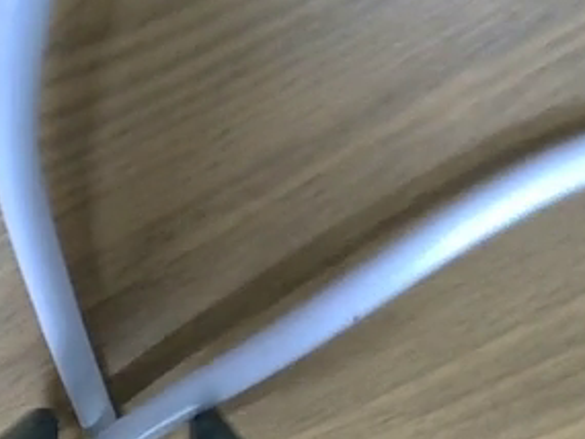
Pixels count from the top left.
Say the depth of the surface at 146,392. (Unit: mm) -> The depth is 148 millimetres.
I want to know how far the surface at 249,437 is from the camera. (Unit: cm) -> 15.9 centimetres, roughly.
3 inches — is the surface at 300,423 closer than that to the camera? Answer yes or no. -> no
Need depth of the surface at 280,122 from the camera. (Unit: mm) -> 123 millimetres, roughly.
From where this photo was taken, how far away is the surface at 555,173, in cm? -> The surface at 555,173 sits about 12.9 centimetres away.
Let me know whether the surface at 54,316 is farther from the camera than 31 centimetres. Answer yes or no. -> no
